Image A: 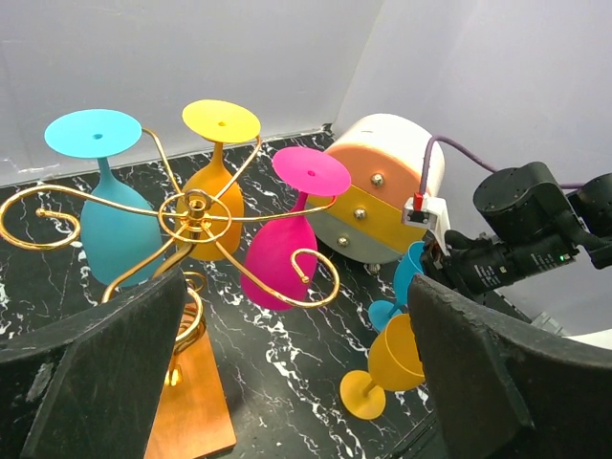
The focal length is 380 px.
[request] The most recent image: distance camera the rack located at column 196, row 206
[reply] About 295 mm
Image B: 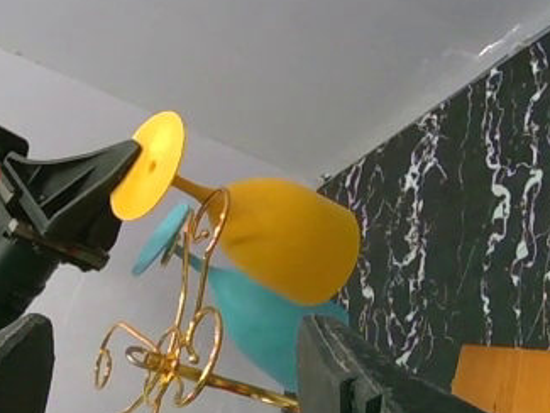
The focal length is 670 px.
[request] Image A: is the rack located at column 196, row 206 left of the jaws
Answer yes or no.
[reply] Yes
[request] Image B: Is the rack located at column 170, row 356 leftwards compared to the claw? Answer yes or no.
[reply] Yes
